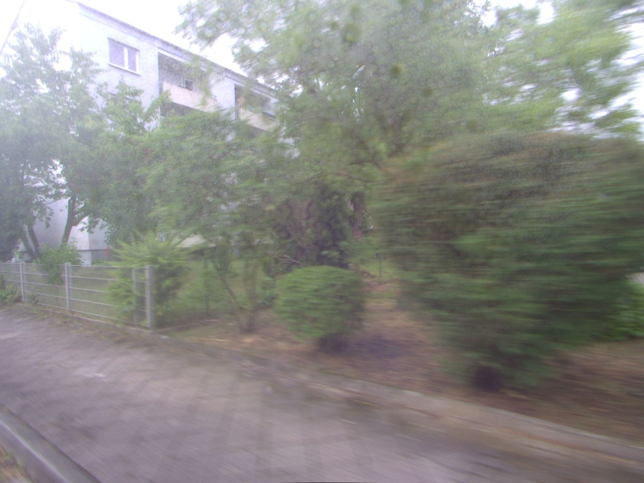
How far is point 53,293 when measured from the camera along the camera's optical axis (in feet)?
25.9

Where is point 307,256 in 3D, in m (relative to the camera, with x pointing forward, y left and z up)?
(8.87, 0.33, -0.33)

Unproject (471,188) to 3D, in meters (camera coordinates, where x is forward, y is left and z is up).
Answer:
(2.49, -0.94, 0.32)

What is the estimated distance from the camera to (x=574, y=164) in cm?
236

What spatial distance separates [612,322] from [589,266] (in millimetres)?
976

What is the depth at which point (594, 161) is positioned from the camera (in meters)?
2.39

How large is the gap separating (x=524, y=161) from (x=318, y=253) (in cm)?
617

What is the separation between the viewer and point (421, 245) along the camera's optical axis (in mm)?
2908

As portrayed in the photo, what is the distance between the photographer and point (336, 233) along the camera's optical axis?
8.72 m

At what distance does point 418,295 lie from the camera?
293cm

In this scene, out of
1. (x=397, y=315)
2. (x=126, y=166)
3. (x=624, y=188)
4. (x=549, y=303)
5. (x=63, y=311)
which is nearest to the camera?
(x=624, y=188)

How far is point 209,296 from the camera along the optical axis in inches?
204

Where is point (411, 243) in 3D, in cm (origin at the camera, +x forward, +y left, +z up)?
(280, -64, -1)

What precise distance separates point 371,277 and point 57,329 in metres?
7.99

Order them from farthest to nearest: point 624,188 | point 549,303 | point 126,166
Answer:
point 126,166 → point 549,303 → point 624,188

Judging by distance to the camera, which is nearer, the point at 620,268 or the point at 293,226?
the point at 620,268

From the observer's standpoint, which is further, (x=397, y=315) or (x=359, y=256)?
(x=359, y=256)

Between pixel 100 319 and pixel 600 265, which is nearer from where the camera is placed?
pixel 600 265

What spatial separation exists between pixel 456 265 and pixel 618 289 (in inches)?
41.6

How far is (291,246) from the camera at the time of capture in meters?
8.08

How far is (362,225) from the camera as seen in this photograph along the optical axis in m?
22.4

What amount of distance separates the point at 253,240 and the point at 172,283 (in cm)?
149

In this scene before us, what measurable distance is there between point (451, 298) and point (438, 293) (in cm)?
12
